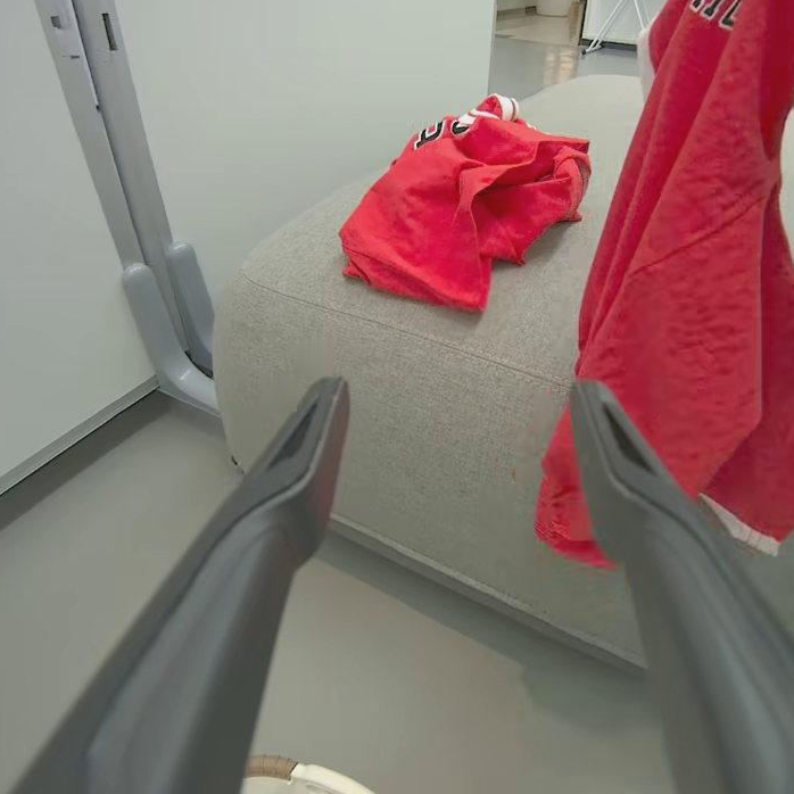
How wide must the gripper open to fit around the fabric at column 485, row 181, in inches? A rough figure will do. 7 inches
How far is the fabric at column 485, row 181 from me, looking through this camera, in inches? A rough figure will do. 16 inches
